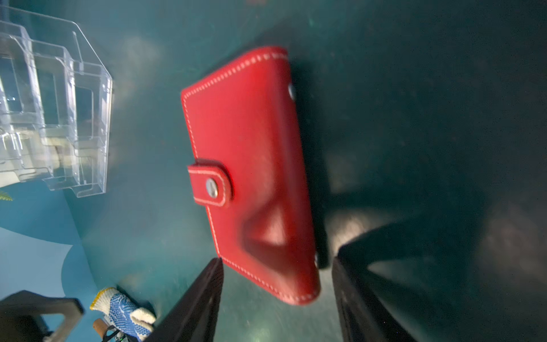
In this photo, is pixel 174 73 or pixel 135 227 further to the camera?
pixel 135 227

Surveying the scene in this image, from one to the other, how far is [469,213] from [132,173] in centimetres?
26.8

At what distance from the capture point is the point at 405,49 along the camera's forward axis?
0.208 ft

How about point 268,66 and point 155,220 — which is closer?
point 268,66

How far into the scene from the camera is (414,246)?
7.4cm

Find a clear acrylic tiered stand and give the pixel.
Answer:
[53, 118]

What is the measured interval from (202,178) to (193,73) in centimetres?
6.4

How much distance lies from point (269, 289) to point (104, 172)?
29.6 centimetres

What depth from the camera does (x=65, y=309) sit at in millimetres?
164

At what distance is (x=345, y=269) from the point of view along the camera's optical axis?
0.273 feet

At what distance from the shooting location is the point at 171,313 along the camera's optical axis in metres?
0.065

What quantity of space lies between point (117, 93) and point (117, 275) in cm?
32.6

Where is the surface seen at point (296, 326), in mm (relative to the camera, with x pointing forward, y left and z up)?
(119, -14, -95)

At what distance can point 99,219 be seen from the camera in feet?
1.104

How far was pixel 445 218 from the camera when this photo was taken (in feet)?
0.219

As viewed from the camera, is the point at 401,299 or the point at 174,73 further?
the point at 174,73

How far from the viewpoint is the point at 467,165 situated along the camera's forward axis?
0.061 m

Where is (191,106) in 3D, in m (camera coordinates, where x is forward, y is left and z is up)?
(0.109, 0.047, 0.030)
